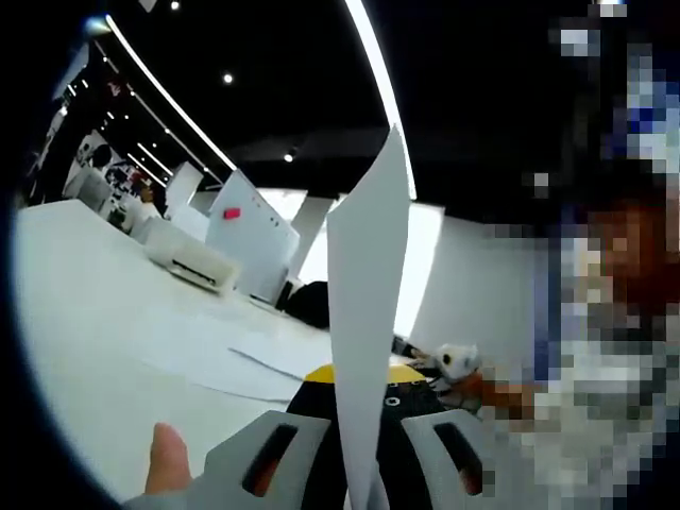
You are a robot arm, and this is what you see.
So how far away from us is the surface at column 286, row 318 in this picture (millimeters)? Around 1134 millimeters.
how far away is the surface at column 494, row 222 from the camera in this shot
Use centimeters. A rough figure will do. Around 255 centimeters.
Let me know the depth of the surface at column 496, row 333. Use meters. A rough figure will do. Around 2.03 meters.
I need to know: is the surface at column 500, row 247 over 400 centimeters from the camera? No.
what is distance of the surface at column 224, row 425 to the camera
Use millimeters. Around 112 millimeters.
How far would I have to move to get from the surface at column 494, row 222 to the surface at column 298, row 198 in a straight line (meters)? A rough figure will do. Around 3.25 meters.
